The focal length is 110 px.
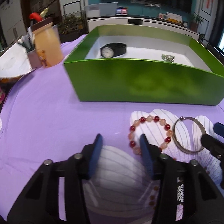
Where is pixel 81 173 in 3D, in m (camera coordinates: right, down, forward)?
(-0.023, 0.044, 0.065)

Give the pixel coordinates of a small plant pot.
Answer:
(33, 57)

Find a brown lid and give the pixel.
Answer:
[41, 24]

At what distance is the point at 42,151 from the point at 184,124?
0.215 metres

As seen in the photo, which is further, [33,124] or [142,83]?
[33,124]

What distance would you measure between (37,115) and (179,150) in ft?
0.768

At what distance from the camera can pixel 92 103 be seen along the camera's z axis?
0.536 feet

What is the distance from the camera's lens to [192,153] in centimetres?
10.7

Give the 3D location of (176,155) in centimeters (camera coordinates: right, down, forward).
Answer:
(8.2, 5.7, 11.1)

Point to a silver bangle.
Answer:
(175, 137)

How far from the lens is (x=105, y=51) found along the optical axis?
214mm

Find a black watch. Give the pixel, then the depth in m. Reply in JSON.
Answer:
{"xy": [113, 50], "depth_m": 0.206}

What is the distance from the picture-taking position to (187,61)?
0.227m

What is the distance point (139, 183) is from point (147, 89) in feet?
0.388

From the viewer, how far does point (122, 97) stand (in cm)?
15.1

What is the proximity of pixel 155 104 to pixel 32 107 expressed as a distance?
230mm

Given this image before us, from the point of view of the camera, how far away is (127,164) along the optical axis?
112 mm

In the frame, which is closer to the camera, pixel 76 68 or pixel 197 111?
pixel 76 68

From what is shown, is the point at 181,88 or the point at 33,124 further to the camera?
the point at 33,124

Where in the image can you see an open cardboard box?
(8, 63)

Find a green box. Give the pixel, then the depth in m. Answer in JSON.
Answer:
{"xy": [146, 84], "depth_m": 0.125}

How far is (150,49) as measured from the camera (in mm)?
253

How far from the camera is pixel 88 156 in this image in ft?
0.270
